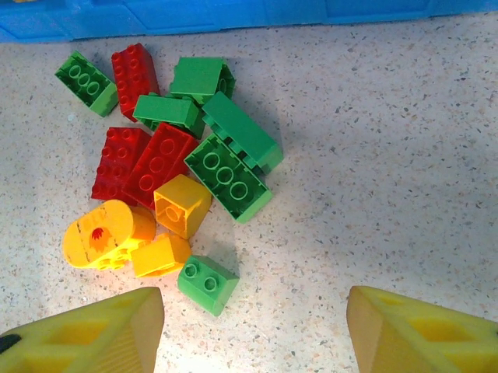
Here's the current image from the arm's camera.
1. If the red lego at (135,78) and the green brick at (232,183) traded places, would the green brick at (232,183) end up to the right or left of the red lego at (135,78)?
left
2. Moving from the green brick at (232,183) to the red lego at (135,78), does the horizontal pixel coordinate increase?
no
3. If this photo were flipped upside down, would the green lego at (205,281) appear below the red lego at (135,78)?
no
